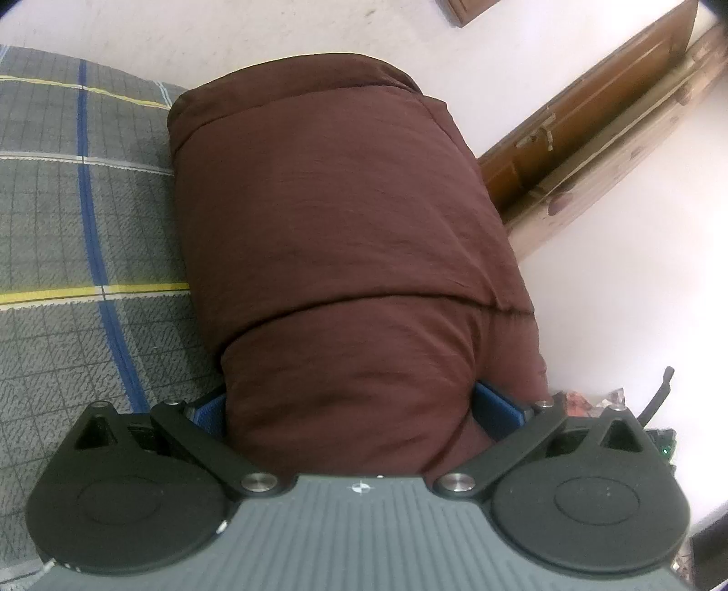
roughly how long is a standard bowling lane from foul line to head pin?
About 18 m (60 ft)
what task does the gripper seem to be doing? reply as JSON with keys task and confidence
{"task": "picking up or handling a piece of fabric, maybe folding or moving it", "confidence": "medium"}
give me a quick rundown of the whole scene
A gripper with two dark rounded jaws is holding a bundle of dark brownish-maroon fabric. Behind it on the left is a grey checked cloth with blue, yellow and white stripes. The view is tilted, with a pale wall and some brown woodwork on the right.
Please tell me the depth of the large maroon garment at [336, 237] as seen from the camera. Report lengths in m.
Somewhere near 0.126 m.
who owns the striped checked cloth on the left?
Can't tell who owns it from the photo.
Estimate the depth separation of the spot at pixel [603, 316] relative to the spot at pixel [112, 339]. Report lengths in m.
My estimate is 1.266 m.
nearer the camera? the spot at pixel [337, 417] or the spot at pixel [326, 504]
The spot at pixel [326, 504] is the nearer one.
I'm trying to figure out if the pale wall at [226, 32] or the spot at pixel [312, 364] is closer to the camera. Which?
The nearer one is the spot at pixel [312, 364].
